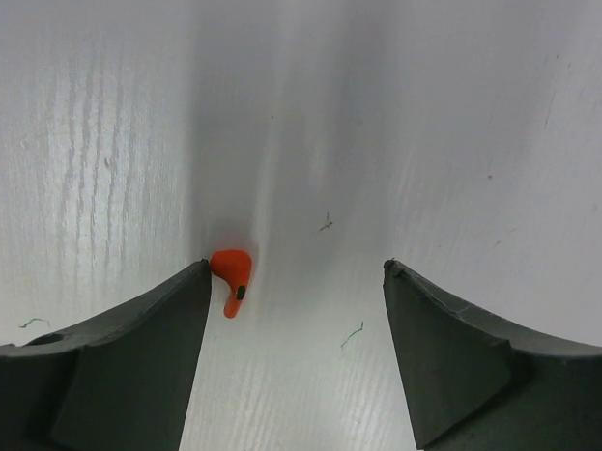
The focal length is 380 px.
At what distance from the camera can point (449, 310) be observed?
0.093 meters

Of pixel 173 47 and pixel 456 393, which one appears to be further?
pixel 173 47

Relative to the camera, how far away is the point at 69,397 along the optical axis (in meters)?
0.058

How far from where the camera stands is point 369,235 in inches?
6.30

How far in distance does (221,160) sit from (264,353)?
9.2 cm

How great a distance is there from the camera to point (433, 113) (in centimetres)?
14.4

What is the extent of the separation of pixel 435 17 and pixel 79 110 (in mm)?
126

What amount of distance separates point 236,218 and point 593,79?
15.3 cm

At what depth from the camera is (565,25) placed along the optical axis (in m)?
0.139

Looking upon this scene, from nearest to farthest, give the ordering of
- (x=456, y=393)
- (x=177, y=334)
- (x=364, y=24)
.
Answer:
1. (x=456, y=393)
2. (x=177, y=334)
3. (x=364, y=24)

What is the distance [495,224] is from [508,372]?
122 mm

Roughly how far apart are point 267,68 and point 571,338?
0.213 meters

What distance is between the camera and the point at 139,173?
0.135 meters

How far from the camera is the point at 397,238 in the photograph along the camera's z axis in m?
0.163

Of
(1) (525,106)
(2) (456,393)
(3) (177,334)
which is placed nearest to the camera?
(2) (456,393)

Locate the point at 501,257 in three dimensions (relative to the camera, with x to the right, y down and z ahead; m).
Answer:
(0.095, 0.015, 0.176)

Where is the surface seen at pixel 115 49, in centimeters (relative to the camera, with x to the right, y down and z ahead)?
(-5.9, -5.6, 11.9)

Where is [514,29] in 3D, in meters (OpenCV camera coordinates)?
(0.078, -0.072, 0.137)

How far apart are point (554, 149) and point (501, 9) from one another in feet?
0.206

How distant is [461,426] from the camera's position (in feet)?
0.262

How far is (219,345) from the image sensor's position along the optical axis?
0.169 m

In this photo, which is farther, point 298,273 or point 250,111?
point 298,273

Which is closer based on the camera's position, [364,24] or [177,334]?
[177,334]
